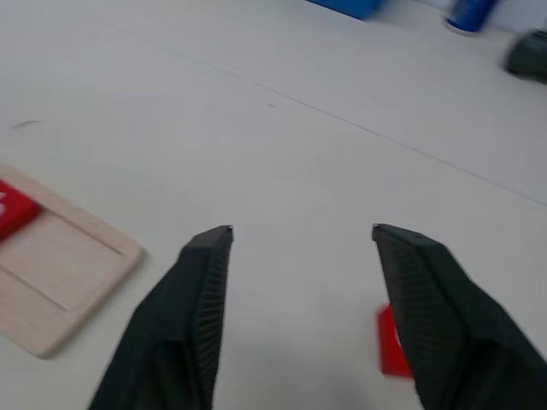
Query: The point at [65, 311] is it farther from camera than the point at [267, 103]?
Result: nope
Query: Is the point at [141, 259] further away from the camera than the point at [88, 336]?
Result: yep
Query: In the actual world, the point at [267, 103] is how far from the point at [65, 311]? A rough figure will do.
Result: roughly 8 in
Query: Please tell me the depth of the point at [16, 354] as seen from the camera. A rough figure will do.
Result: roughly 5 in
